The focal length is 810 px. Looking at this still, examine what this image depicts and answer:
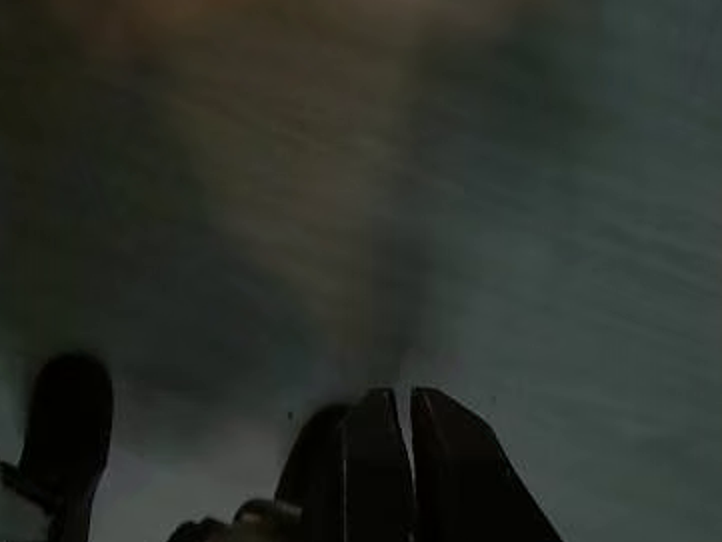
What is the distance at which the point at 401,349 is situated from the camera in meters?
0.643

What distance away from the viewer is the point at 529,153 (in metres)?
0.644

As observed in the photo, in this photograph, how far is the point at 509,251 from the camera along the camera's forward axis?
0.641m

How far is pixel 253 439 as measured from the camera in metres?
0.648

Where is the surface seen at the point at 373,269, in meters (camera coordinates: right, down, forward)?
(0.009, -0.001, 0.646)

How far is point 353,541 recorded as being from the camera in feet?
0.247

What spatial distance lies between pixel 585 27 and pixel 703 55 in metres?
0.094

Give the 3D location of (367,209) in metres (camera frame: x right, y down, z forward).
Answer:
(0.004, -0.049, 0.648)

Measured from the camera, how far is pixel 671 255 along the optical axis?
63.4 cm

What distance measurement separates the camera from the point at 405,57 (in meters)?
0.651

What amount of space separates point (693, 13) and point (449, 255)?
0.881 feet

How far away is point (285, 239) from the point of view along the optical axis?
0.652m

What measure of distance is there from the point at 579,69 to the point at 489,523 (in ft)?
2.026

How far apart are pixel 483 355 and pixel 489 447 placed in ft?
1.839

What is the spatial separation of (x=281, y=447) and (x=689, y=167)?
38.7 cm

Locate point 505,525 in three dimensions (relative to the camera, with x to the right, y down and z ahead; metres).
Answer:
(0.013, 0.024, 0.075)

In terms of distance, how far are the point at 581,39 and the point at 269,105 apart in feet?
0.820

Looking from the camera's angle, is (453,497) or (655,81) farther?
(655,81)

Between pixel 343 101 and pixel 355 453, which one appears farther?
pixel 343 101

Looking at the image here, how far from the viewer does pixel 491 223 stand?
64.3 cm
